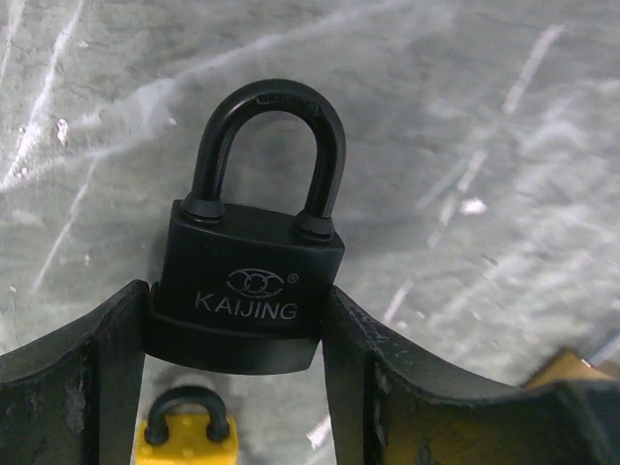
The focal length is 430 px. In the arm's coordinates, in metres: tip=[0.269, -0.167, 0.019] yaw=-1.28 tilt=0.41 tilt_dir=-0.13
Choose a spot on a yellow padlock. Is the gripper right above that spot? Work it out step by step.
Yellow padlock: at (186, 441)
Where the gripper would land: (239, 290)
Error right in the picture: about -0.024 m
Error up in the picture: about -0.078 m
Picture right, in the arm's axes = (cos(yaw), sin(yaw)) = (cos(-1.28), sin(-1.28)) = (0.287, -0.958)
Picture up, in the arm's axes = (-sin(yaw), cos(yaw)) = (0.958, 0.287)
Move = error right * picture right + error up * picture up = -0.024 * (0.287, -0.958) + (-0.078) * (0.958, 0.287) = (-0.082, 0.001) m
Target = tip + move = (0.269, -0.167) + (-0.082, 0.001) = (0.187, -0.166) m
Length of the move = sqrt((-0.082)^2 + 0.001^2) = 0.082 m
Lined up (within 0.02 m)? 0.082 >= 0.02, so no
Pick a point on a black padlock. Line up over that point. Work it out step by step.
Black padlock: at (253, 258)
Where the gripper would land: (239, 290)
Error right in the picture: about 0.001 m
Error up in the picture: about 0.025 m
Picture right, in the arm's axes = (cos(yaw), sin(yaw)) = (cos(-1.28), sin(-1.28)) = (0.287, -0.958)
Picture up, in the arm's axes = (-sin(yaw), cos(yaw)) = (0.958, 0.287)
Move = error right * picture right + error up * picture up = 0.001 * (0.287, -0.958) + 0.025 * (0.958, 0.287) = (0.024, 0.006) m
Target = tip + move = (0.269, -0.167) + (0.024, 0.006) = (0.293, -0.161) m
Length of the move = sqrt(0.024^2 + 0.006^2) = 0.025 m
Already lined up (within 0.02 m)? 0.025 >= 0.02, so no
